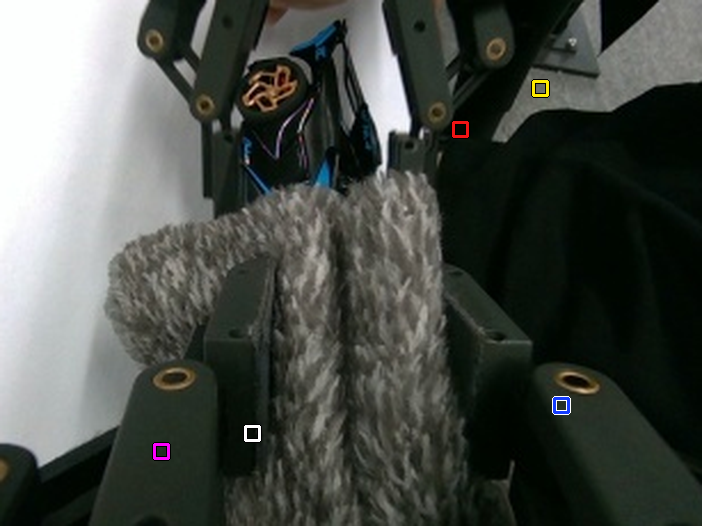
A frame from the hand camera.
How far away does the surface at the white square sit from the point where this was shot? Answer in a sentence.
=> The surface at the white square sits about 0.071 metres away.
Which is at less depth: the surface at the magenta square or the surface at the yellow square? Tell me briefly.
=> The surface at the magenta square, I think.
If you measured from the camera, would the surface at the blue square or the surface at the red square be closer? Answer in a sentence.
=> The surface at the blue square is closer to the camera.
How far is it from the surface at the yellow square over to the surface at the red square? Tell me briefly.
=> Just about 0.863 metres.
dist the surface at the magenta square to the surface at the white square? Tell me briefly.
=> About 0.019 metres, straight-line.
